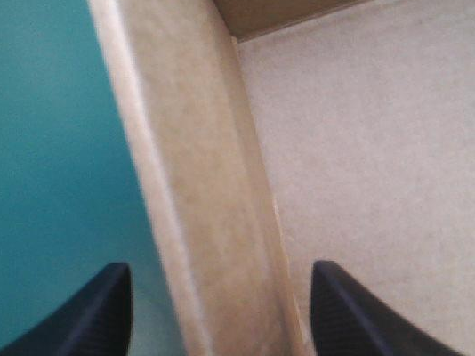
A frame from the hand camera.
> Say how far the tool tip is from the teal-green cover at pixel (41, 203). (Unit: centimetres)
10.5
